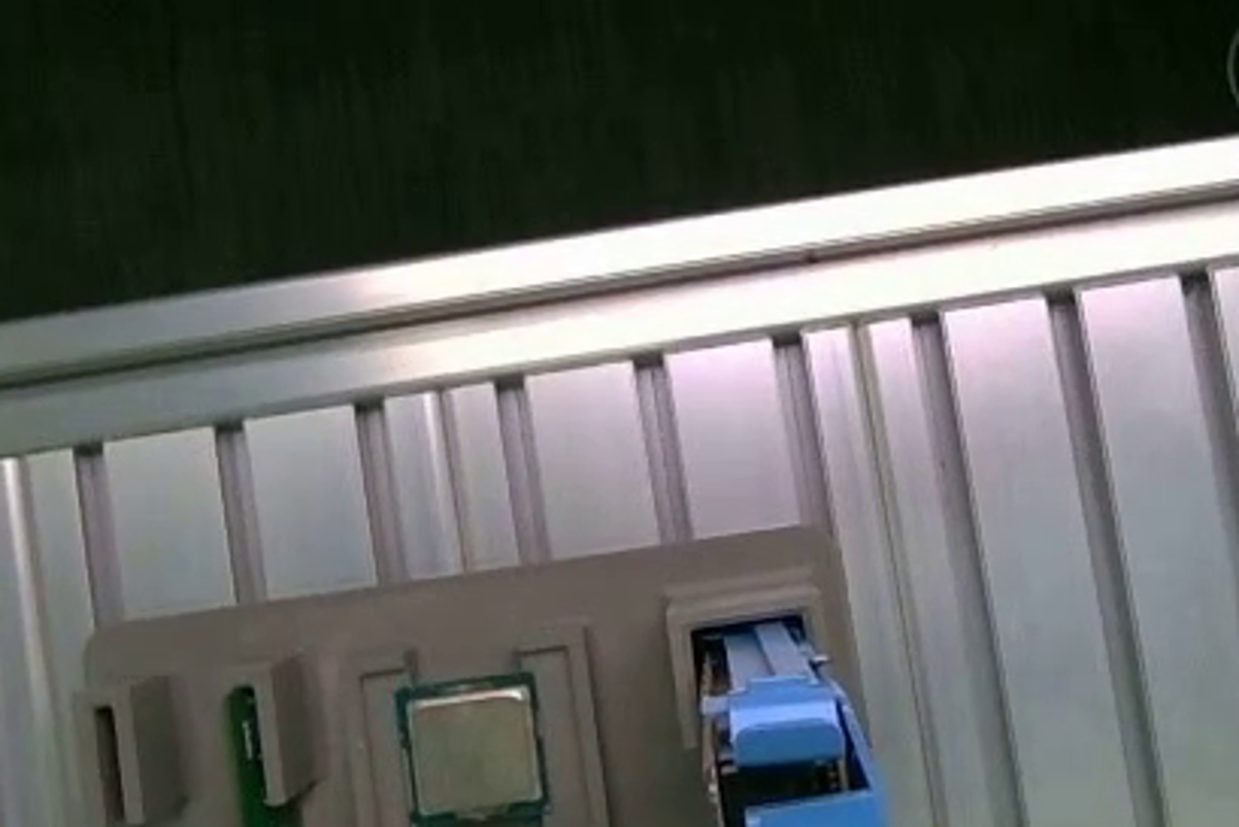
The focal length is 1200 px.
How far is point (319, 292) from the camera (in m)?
0.335
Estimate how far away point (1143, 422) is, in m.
0.341
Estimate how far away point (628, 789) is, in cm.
32.1
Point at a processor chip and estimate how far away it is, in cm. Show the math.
Position in the image: (471, 740)
Edges: (465, 683), (480, 821)
Apparent size = sqrt((480 - 465)**2 + (821 - 683)**2) = 139 px
Real size ~ 3.6 cm
Distance = focal length * real size / apparent size = 1200 * 3.6 / 139 = 31.1 cm
